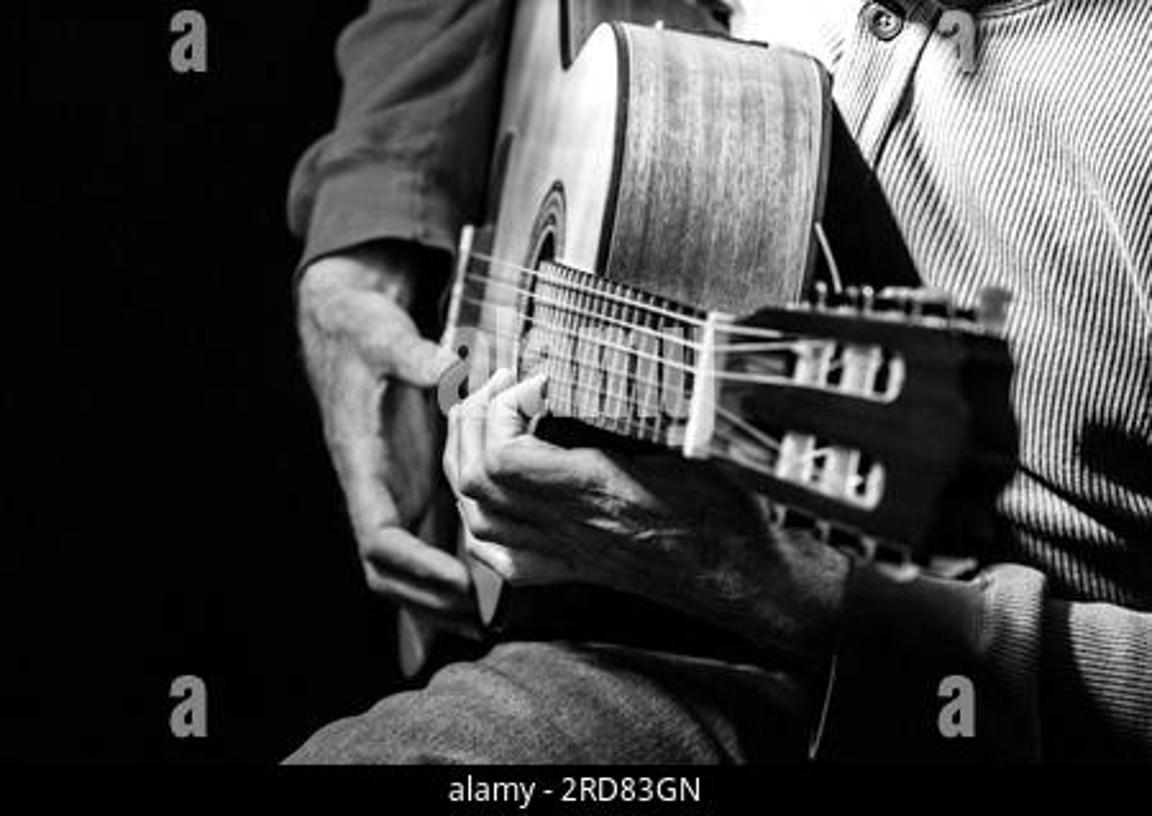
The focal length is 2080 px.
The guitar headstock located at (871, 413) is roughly 0.089 m across.
